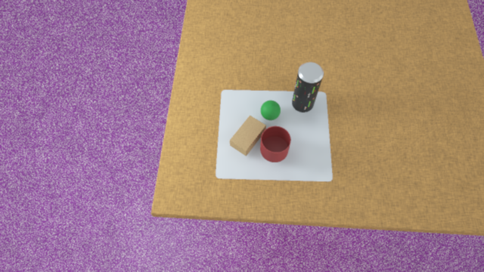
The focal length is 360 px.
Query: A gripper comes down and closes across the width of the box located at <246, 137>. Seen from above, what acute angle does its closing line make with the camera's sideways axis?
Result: 38°.
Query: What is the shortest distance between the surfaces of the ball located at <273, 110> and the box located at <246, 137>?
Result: 17 millimeters.
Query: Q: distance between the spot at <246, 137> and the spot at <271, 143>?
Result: 62 millimeters.
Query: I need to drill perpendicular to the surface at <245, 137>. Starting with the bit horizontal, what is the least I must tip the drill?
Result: 90°.
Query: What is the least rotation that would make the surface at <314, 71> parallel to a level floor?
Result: 0°.
